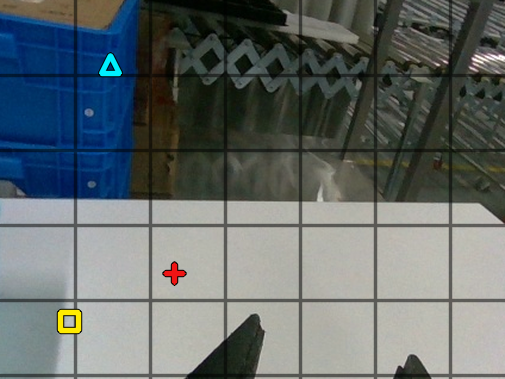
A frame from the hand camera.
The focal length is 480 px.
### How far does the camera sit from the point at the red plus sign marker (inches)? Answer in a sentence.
The camera is separated from the point at the red plus sign marker by 20.6 inches.

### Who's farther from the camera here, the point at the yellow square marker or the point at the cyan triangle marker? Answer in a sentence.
When the point at the yellow square marker and the point at the cyan triangle marker are compared by camera distance, the farther is the point at the cyan triangle marker.

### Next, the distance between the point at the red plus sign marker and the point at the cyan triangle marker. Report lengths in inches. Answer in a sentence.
In the real scene, the point at the red plus sign marker and the point at the cyan triangle marker are separated by 10.9 inches, point to point.

